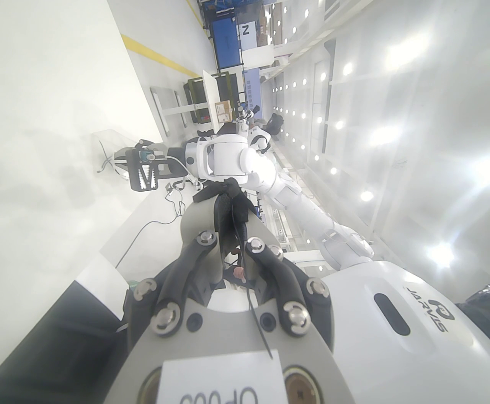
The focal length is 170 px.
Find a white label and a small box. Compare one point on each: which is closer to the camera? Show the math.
White label: pixel (245, 378), depth ≈ 4.8 cm
Small box: pixel (223, 108), depth ≈ 207.2 cm
Depths: 4.8 < 207.2
Closer to the camera: white label
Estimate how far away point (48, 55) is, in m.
0.278
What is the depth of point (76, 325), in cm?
54.0
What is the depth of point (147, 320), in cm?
6.5
